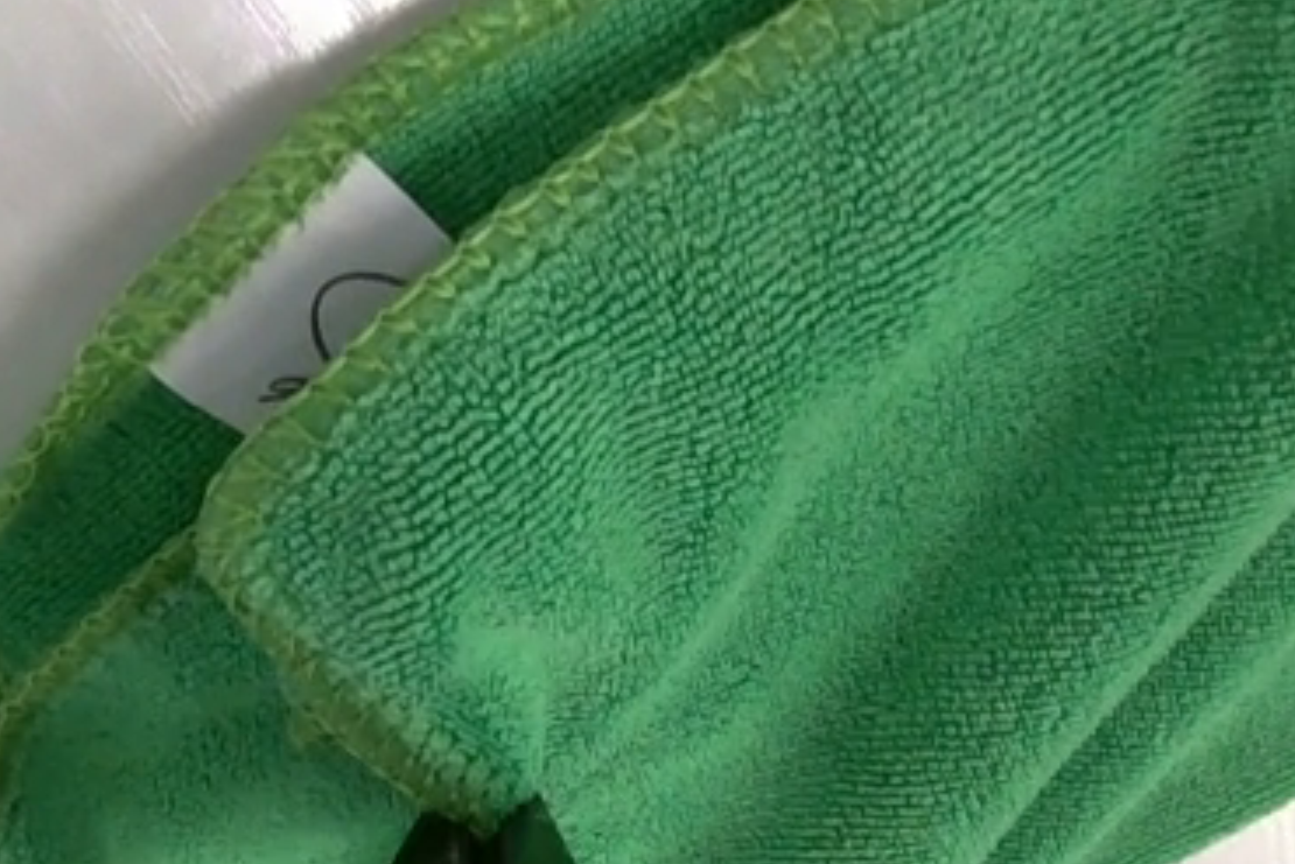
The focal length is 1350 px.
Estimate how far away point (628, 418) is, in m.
0.11
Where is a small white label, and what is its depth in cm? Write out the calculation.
Pixel: (358, 243)
Endpoints: (200, 406), (407, 199)
Size in pixels = sqrt((407 - 200)**2 + (406 - 199)**2) = 293 px
True size ~ 2.4 cm
Depth = focal length * true size / size in pixels = 1350 * 2.4 / 293 = 11.1 cm
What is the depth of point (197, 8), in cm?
9.4
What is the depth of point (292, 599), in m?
0.11
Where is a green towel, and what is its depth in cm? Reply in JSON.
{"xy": [988, 400], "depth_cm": 12.8}
